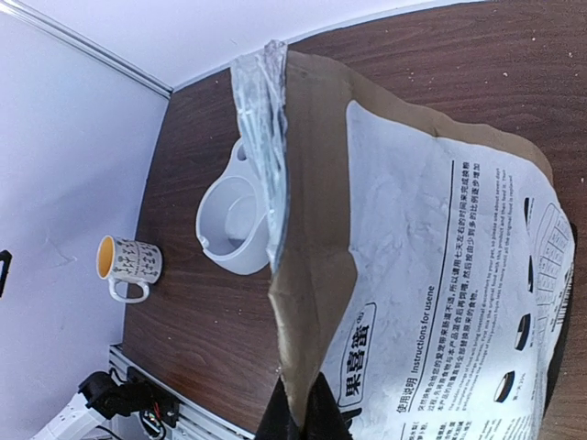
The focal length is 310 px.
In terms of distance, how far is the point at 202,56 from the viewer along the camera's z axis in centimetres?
65.9

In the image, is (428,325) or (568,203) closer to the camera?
(428,325)

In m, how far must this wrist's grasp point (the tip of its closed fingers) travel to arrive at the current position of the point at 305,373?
0.02

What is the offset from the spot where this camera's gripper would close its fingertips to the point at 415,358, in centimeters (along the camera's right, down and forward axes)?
(5.1, 0.9, 3.2)

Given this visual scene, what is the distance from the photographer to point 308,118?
89 mm

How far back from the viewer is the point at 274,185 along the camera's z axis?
79 mm

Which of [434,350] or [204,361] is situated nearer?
[434,350]

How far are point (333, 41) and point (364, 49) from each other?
73 mm

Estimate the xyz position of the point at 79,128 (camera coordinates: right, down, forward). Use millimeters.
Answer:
(-537, -219, 611)

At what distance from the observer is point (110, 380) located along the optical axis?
0.46 meters

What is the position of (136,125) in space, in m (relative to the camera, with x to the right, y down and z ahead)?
(-0.444, -0.255, 0.748)

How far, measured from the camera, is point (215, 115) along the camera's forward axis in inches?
24.63

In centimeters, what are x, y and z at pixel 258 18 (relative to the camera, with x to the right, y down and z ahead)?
(-8.0, -39.8, 53.0)

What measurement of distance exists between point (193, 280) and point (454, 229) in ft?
1.63

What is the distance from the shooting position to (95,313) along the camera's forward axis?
0.64 metres

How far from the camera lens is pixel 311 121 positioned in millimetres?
90

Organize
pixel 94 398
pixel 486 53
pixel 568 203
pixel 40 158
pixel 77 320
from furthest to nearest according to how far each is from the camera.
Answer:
pixel 77 320 > pixel 40 158 > pixel 94 398 > pixel 486 53 > pixel 568 203

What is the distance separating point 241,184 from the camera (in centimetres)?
47.7

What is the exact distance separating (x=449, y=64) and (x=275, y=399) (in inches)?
18.04

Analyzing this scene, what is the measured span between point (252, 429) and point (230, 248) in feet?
0.96

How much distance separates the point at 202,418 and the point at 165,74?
0.82m

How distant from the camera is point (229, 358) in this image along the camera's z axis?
0.46m

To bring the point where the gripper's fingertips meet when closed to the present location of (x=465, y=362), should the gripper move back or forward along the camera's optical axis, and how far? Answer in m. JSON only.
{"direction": "forward", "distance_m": 0.032}

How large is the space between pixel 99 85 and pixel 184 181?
0.39 meters

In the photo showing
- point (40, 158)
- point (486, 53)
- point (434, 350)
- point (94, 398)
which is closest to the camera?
point (434, 350)

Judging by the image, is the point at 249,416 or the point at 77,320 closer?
the point at 249,416

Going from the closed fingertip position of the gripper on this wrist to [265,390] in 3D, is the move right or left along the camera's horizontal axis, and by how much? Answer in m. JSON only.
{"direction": "left", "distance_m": 0.050}
